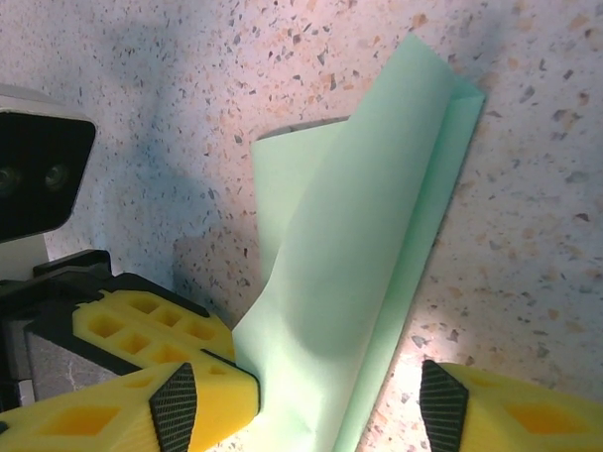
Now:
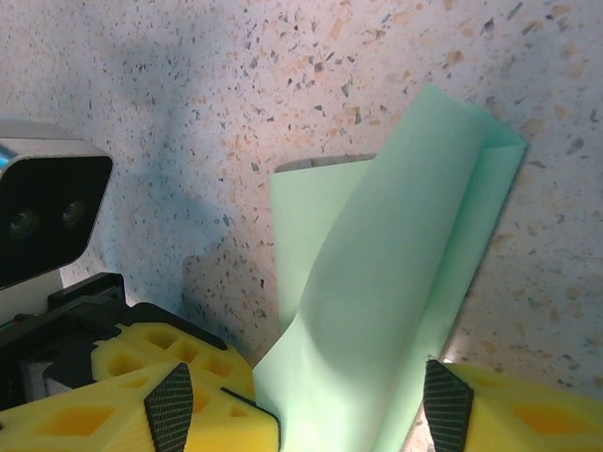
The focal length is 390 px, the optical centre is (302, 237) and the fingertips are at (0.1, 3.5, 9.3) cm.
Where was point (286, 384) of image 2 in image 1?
[264, 344]
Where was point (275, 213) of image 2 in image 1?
[256, 181]
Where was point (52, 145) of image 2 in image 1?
[33, 104]
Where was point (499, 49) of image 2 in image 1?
[458, 9]
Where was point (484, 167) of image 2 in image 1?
[451, 116]
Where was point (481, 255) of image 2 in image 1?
[446, 204]
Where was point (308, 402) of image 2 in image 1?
[287, 364]
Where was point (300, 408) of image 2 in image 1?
[278, 368]
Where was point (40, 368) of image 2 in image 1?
[21, 324]
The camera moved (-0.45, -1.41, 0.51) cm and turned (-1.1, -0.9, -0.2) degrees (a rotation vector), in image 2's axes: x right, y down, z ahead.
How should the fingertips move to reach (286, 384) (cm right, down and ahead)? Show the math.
Same point in image 1: (264, 344)
Lens distortion: small
Corrected for the turn = (264, 344) rotated by (1.1, 0.9, 0.2) degrees = (270, 336)
Parallax in y = 336 − 384 = -48 px
Pixels from centre = 336 − 237 = 99 px
Depth = (focal length × move down − pixels from centre × move ahead) ÷ parallax = (390 × (-1.41) − 99 × 0.51) ÷ (-48) = (-549.9 − 50.49) ÷ (-48) = -600.39 ÷ (-48) = 12.5 cm
Right of the camera = (x − centre x) × depth ÷ focal length = (286 − 302) × 12.5 ÷ 390 = -0.5 cm
Down from the camera = (y − centre y) × depth ÷ focal length = (384 − 237) × 12.5 ÷ 390 = 4.7 cm
Offset = (right, down, depth) − fingertips = (-0.5, 4.7, 12.5) − (0.1, 3.5, 9.3) = (-0.6, 1.2, 3.2) cm
Is that point where the fingertips would close? no
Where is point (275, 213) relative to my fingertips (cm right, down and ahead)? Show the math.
Same point in image 1: (256, 181)
Lens distortion: small
Corrected for the turn = (256, 181) rotated by (1.1, 0.9, 0.2) degrees = (262, 173)
Parallax in y = 173 − 213 = -40 px
Pixels from centre = 173 − 237 = -64 px
Depth = (focal length × move down − pixels from centre × move ahead) ÷ parallax = (390 × (-1.41) − (-64) × 0.51) ÷ (-40) = (-549.9 − (-32.64)) ÷ (-40) = -517.26 ÷ (-40) = 12.9 cm
Right of the camera = (x − centre x) × depth ÷ focal length = (275 − 302) × 12.9 ÷ 390 = -0.9 cm
Down from the camera = (y − centre y) × depth ÷ focal length = (213 − 237) × 12.9 ÷ 390 = -0.8 cm
Offset = (right, down, depth) − fingertips = (-0.9, -0.8, 12.9) − (0.1, 3.5, 9.3) = (-1.0, -4.3, 3.6) cm
Is that point where the fingertips would close? no
